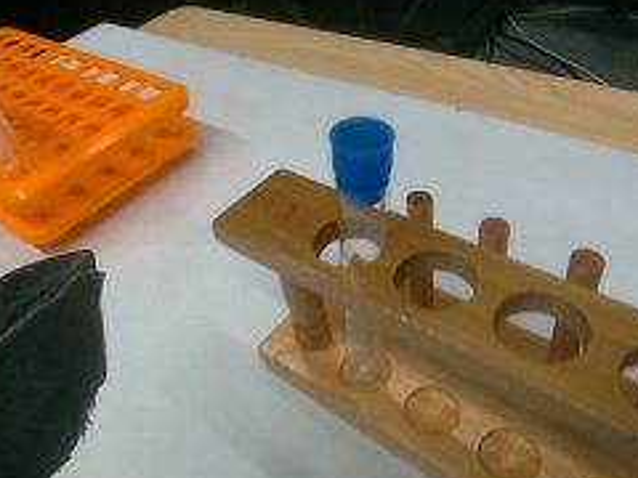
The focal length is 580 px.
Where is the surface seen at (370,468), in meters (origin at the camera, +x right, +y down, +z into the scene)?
(0.019, 0.084, 0.209)

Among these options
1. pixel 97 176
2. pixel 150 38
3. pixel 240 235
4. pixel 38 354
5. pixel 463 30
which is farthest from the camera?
pixel 463 30

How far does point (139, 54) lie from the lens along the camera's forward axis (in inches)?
20.20

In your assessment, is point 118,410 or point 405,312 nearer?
point 405,312

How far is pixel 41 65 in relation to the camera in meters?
0.41

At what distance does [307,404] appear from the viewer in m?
0.23

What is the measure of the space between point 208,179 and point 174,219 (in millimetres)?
38

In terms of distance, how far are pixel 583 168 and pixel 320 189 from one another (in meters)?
0.18

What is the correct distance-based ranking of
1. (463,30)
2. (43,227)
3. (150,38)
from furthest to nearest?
(463,30) > (150,38) > (43,227)

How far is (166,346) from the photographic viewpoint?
0.27 meters

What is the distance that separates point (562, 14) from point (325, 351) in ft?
6.26

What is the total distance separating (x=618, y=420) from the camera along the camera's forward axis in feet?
0.40

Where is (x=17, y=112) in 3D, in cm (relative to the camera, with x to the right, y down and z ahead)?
(-18.7, -7.8, 35.8)

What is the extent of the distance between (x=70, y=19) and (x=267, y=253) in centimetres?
123.6

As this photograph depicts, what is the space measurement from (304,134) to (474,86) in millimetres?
142

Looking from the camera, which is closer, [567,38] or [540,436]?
[540,436]

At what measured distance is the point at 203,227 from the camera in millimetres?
325

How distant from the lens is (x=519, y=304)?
0.500 ft

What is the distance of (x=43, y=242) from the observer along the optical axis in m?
0.34

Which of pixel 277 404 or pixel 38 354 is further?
pixel 277 404

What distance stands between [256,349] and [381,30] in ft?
4.79

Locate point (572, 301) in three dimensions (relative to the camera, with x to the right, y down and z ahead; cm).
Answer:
(6.4, 1.6, 14.5)

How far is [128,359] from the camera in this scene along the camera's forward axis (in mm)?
264
